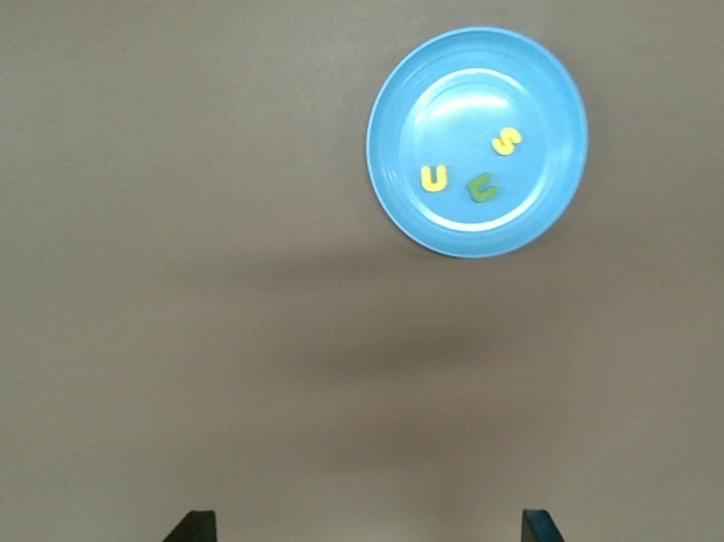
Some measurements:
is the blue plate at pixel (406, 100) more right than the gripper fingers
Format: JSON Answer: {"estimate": true}
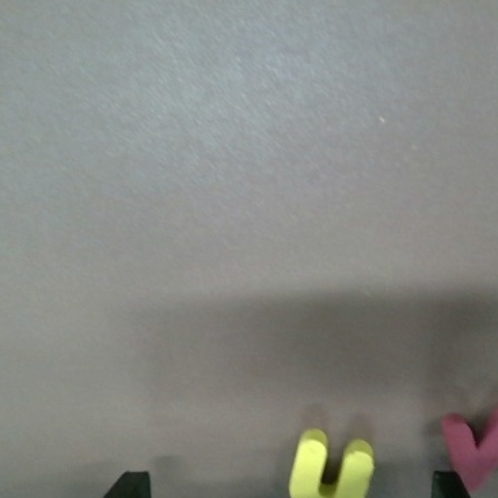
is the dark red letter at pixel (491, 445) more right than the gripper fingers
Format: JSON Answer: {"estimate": true}
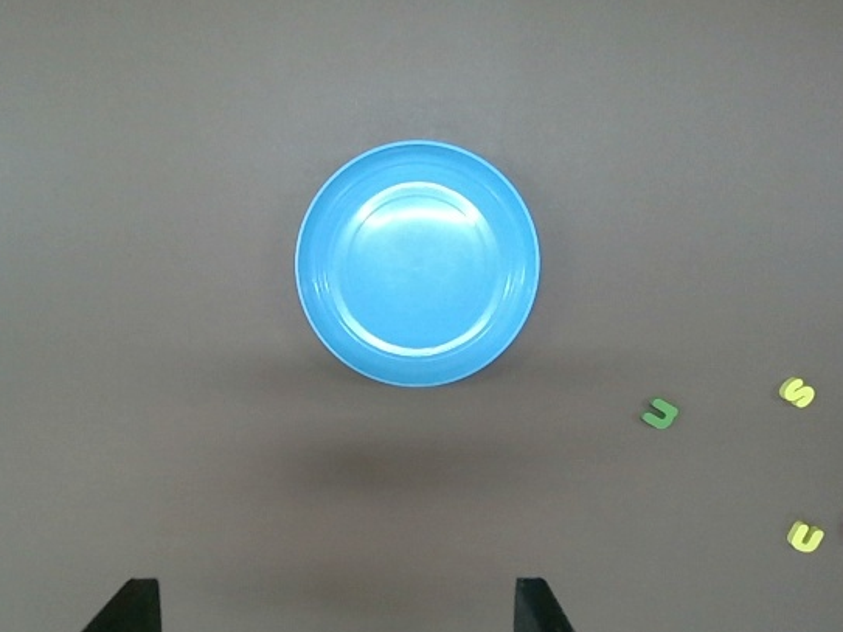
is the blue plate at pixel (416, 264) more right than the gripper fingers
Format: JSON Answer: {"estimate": true}
